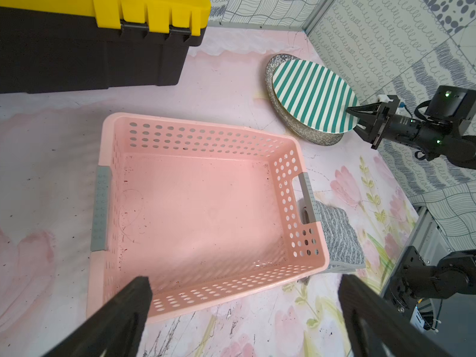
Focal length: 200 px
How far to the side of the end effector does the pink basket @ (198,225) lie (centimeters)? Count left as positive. +7.3
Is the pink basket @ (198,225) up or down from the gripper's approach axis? down
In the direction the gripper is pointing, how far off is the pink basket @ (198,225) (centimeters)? 18.3
